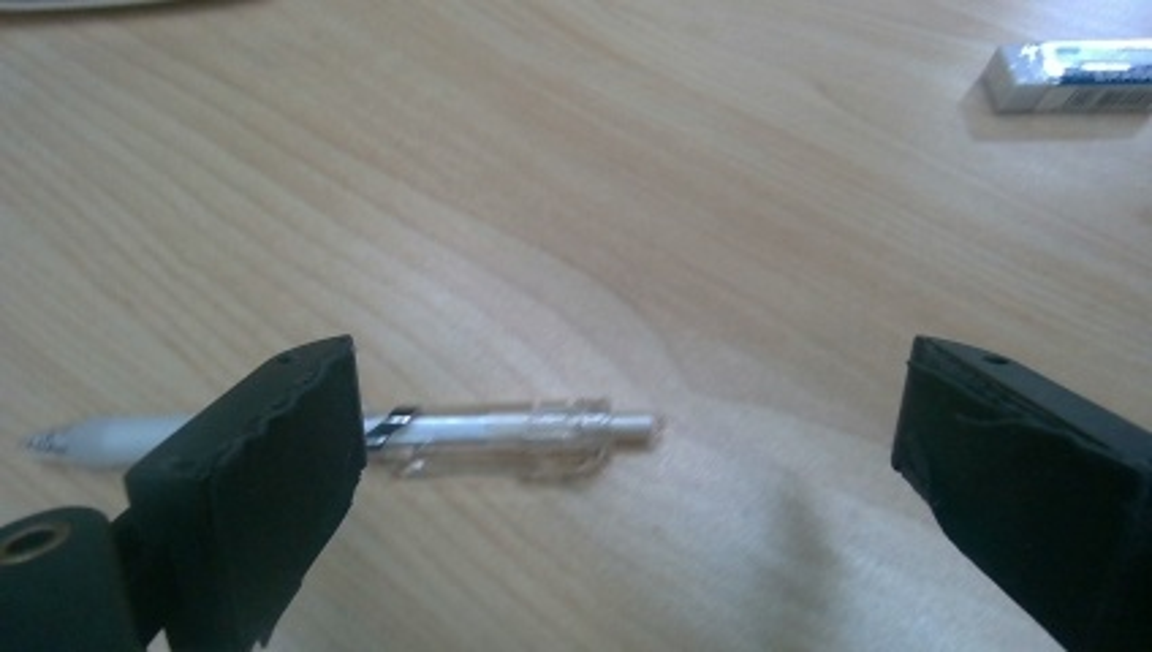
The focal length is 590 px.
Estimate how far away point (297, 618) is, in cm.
12.2
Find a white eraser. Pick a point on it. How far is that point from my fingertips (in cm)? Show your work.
Where the fingertips would meet: at (621, 359), depth ≈ 11.2 cm
White eraser: at (1050, 74), depth ≈ 16.4 cm
Forward = object depth − fingertip depth = 16.4 − 11.2 = 5.2 cm
Right of the fingertips ≈ 12.4 cm
Down from the fingertips ≈ -7.7 cm
Straight-line distance = √(forward² + right² + down²) = √(5.2² + 12.4² + (-7.7)²) = 15.5 cm
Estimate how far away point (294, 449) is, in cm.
7.2
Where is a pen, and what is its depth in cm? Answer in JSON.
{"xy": [550, 441], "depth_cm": 12.9}
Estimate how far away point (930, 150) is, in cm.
16.7
